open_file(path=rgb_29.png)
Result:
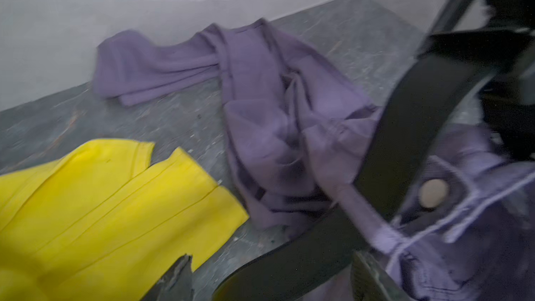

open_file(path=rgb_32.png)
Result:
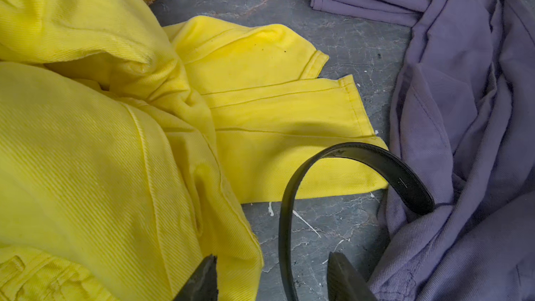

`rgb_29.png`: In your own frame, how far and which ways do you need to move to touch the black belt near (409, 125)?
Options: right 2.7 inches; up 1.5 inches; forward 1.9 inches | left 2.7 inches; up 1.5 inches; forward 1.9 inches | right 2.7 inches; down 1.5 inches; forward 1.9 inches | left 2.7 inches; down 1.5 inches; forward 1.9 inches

right 2.7 inches; up 1.5 inches; forward 1.9 inches

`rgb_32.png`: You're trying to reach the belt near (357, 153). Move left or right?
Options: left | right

right

